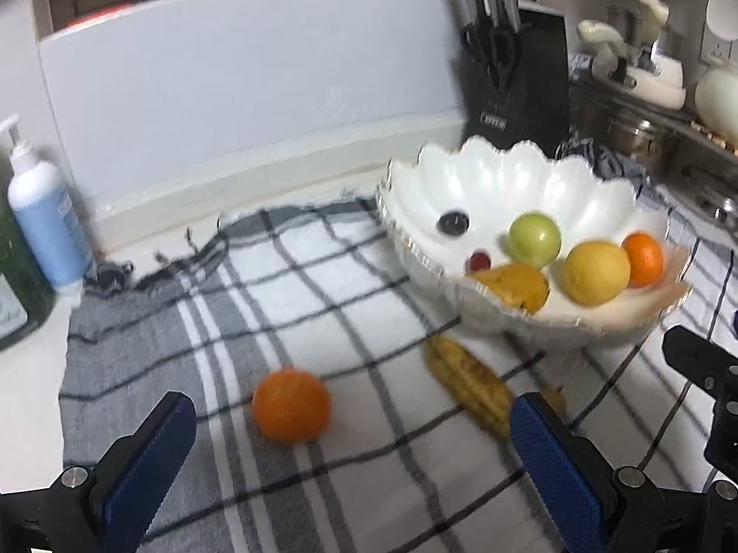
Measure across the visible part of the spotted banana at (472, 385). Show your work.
True size ≈ 3.0 cm
Opposite edges: (456, 402), (491, 367)
Size in the image = sqrt((491 - 456)^2 + (402 - 367)^2) = 49 px
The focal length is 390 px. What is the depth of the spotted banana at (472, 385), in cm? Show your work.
Depth = focal length * true size / size in the image = 390 * 3.0 / 49 = 23.9 cm
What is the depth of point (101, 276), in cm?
32.0
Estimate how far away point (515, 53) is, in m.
0.37
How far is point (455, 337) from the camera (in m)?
0.28
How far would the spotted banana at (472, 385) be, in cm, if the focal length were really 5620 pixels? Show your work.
Depth = focal length * true size / size in the image = 5620 * 3.0 / 49 = 344.1 cm
